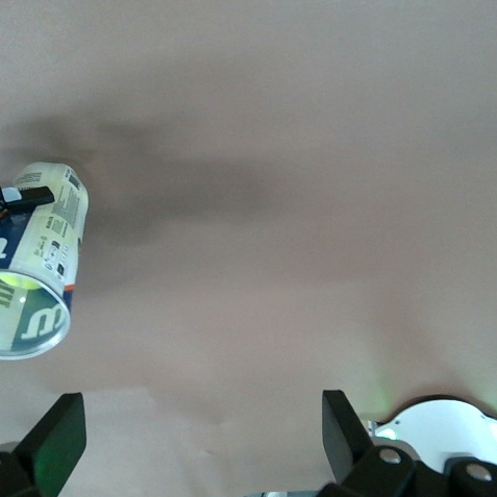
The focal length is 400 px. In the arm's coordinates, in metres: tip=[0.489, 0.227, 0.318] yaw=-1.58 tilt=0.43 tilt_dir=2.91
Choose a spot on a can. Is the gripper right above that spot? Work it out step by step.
Can: at (6, 306)
Where the gripper would land: (246, 155)
Offset right in the picture ≈ -0.189 m
Offset up in the picture ≈ -0.075 m
Picture right, in the arm's axes = (cos(yaw), sin(yaw)) = (cos(-1.58), sin(-1.58)) = (-0.009, -1.000)
Picture up, in the arm's axes = (-sin(yaw), cos(yaw)) = (1.000, -0.009)
Move = offset right × picture right + offset up × picture up = -0.189 × (-0.009, -1.000) + (-0.075) × (1.000, -0.009) = (-0.073, 0.190) m
Target = tip + move = (0.489, 0.227) + (-0.073, 0.190) = (0.416, 0.417) m
Length of the move = √((-0.073)² + 0.190²) = 0.204 m
Lined up (within 0.02 m)? 0.204 ≥ 0.02, so no
